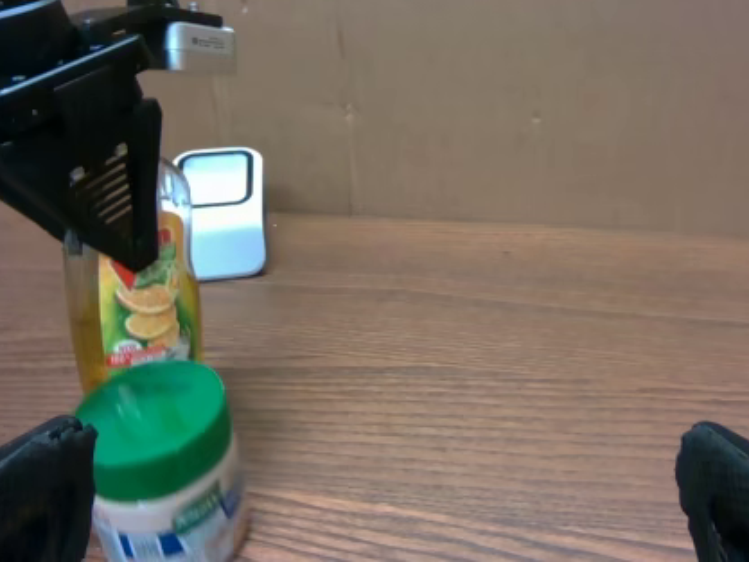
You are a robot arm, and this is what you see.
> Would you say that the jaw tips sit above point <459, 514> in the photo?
Yes.
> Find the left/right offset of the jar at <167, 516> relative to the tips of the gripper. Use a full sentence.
Measured sideways from the fingers, the position of the jar at <167, 516> is 9.7cm to the left.
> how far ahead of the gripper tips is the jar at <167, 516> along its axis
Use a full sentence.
The forward distance from the fingertips along the gripper's axis to the jar at <167, 516> is 9.8cm.
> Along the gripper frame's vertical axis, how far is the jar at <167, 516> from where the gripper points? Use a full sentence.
To bring the jaws onto the jar at <167, 516> vertically in the wrist view, the gripper should travel 13.5cm down.
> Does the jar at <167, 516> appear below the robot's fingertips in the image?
Yes.
